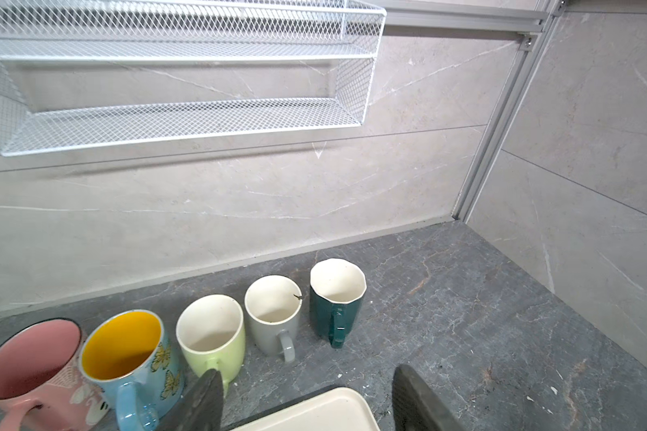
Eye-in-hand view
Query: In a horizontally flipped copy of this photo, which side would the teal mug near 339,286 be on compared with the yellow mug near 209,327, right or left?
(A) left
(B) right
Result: (A) left
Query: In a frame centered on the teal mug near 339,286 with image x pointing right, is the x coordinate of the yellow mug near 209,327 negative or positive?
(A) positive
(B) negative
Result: (B) negative
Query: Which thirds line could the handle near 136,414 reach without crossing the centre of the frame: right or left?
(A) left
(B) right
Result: (A) left
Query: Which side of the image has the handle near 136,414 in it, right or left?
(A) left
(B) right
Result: (A) left
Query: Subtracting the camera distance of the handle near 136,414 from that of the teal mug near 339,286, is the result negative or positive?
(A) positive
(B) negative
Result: (A) positive
